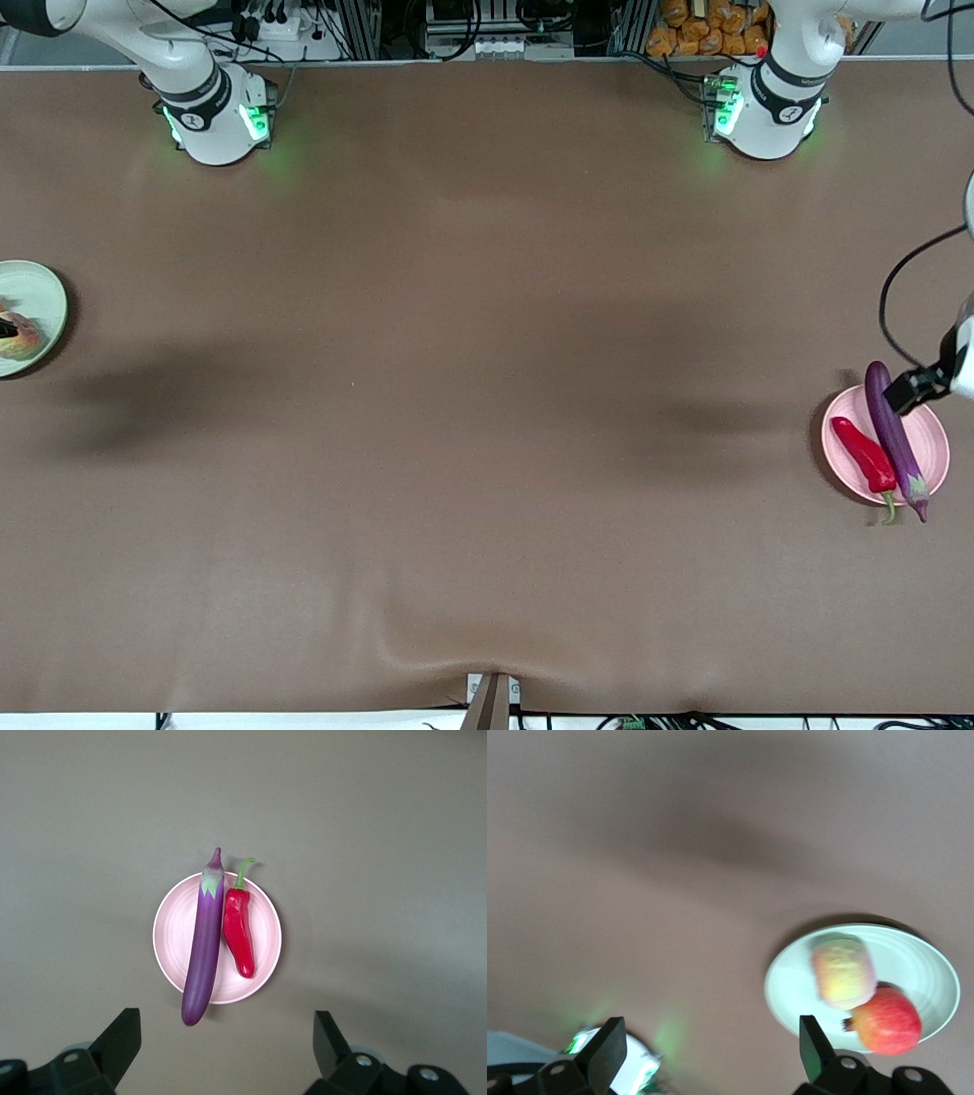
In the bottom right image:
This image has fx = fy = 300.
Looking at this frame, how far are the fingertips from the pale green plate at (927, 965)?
~30.5 centimetres
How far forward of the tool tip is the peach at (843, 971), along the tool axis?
~14.3 centimetres
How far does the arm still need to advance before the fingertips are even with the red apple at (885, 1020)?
~16.1 centimetres
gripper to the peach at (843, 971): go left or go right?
right
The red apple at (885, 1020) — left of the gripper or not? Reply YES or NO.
NO
